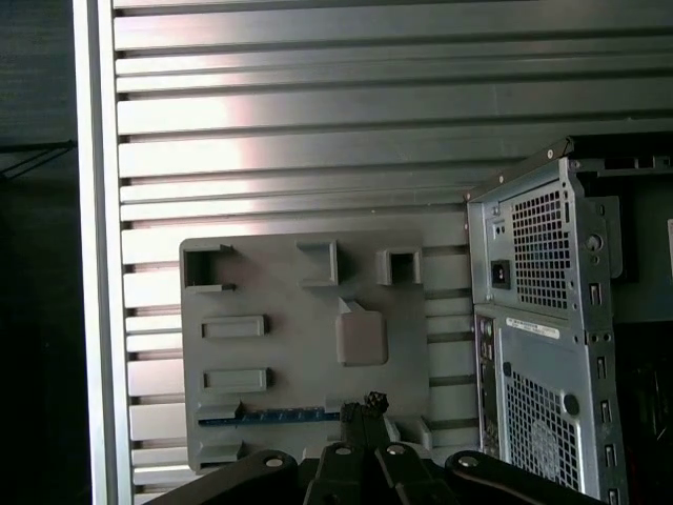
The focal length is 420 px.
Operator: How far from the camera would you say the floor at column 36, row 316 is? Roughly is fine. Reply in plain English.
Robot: The floor at column 36, row 316 has a depth from the camera of 47 in.
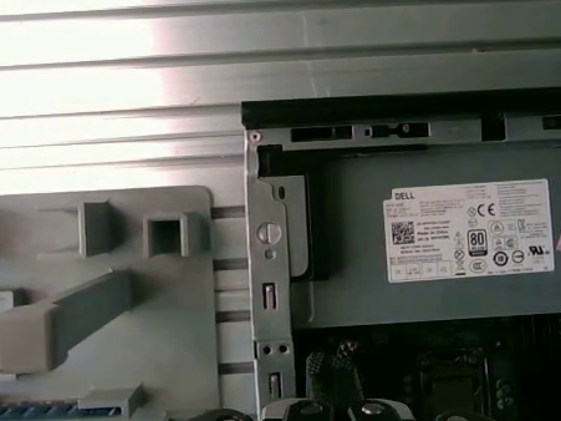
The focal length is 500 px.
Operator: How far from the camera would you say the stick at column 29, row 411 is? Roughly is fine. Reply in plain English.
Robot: The stick at column 29, row 411 has a depth from the camera of 14 in.
